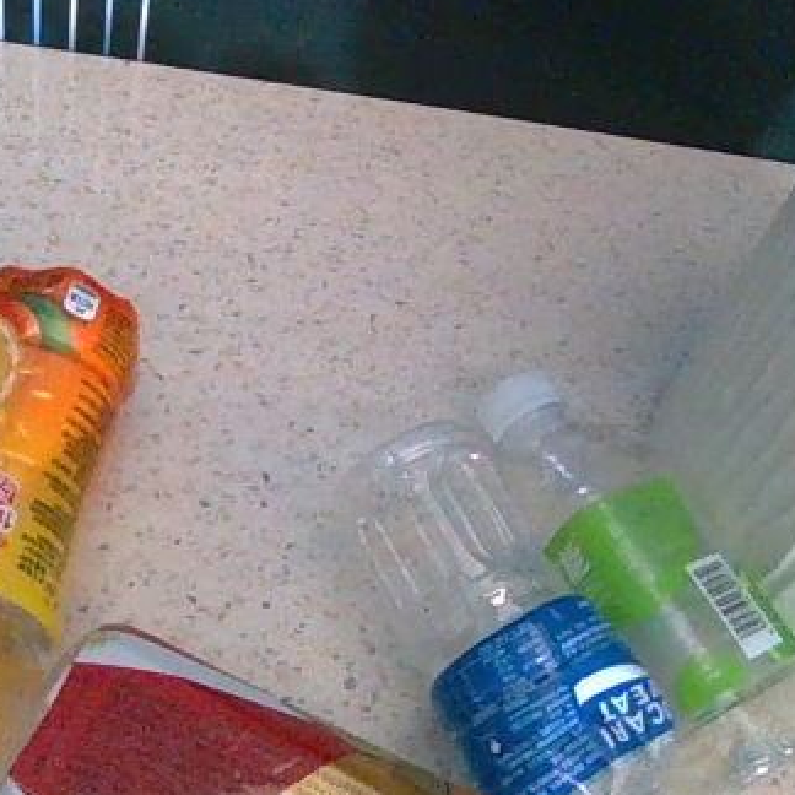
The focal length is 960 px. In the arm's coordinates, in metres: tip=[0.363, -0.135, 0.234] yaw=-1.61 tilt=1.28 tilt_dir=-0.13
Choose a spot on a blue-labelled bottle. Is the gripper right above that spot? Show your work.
Blue-labelled bottle: at (558, 720)
Where the gripper would land: below the image
Gap right in the image ~ 0.097 m
Gap up in the image ~ 0.071 m
Image right, in the arm's axes = (cos(yaw), sin(yaw)) = (cos(-1.61), sin(-1.61)) = (-0.039, -0.999)
Image up, in the arm's axes = (-sin(yaw), cos(yaw)) = (0.999, -0.039)
Move = gap right * image right + gap up * image up = 0.097 * (-0.039, -0.999) + 0.071 * (0.999, -0.039) = (0.067, -0.100) m
New position = tip + move = (0.363, -0.135) + (0.067, -0.100) = (0.430, -0.235) m
Distance to move = sqrt(0.067**2 + (-0.100)**2) = 0.120 m
Lined up (within 0.02 m)? 0.120 >= 0.02, so no
